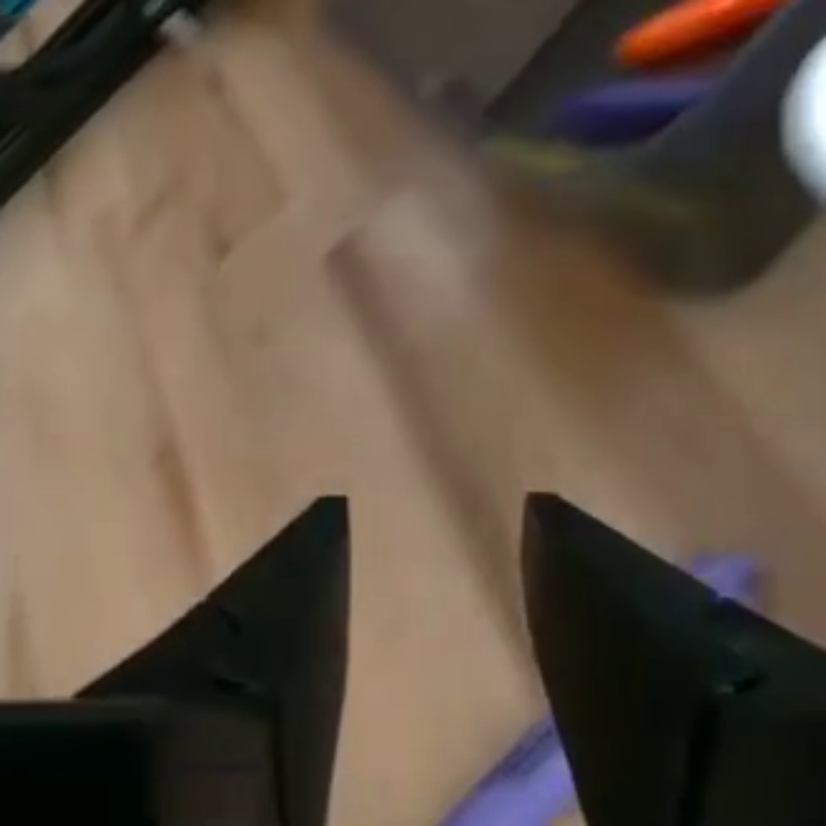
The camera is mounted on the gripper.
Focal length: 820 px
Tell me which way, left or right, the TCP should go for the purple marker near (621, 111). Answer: Right
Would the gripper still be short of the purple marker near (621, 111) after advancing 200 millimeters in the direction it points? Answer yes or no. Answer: No
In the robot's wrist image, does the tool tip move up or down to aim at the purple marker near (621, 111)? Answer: Up
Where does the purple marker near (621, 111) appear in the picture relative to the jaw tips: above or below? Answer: Above
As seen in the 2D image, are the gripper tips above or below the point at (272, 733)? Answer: Above
